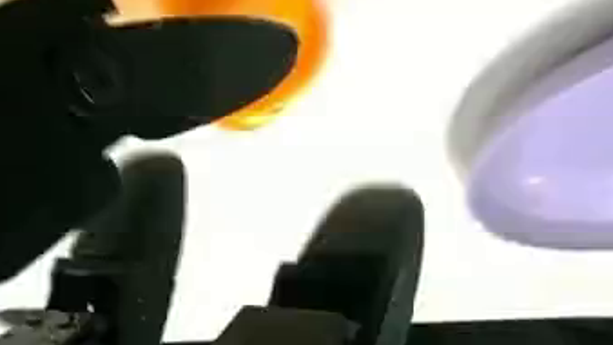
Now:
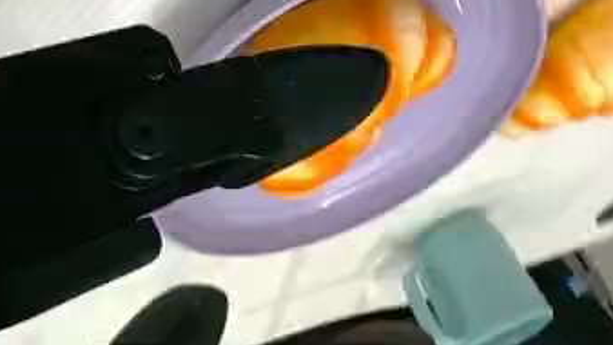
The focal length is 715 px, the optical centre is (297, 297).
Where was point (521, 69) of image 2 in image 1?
out of view
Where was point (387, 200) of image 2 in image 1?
out of view
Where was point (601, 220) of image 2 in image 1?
out of view
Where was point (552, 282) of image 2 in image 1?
out of view
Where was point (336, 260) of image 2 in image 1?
out of view
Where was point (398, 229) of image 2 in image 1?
out of view
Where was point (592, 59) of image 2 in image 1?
out of view
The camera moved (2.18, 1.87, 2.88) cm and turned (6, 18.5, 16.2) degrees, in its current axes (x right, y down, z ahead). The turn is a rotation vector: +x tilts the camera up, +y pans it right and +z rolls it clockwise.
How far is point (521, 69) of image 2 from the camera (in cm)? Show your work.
Match in image 1: out of view, so can't triangulate
Depth by eye ≈ 33.3 cm
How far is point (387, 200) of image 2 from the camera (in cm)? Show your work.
Match in image 1: out of view, so can't triangulate
Depth by eye ≈ 40.0 cm
